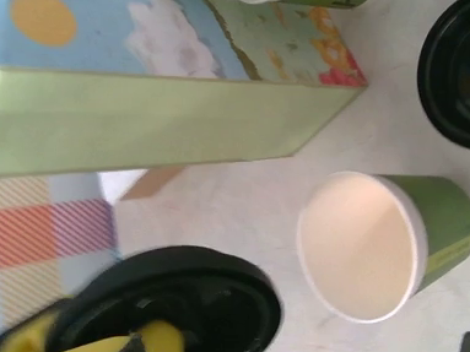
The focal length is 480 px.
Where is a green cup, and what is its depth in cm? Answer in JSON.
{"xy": [379, 238], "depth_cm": 27.8}
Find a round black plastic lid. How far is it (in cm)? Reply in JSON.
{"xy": [210, 293], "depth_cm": 18.1}
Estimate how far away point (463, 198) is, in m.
0.328
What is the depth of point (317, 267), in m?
0.303
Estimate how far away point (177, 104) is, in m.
0.301
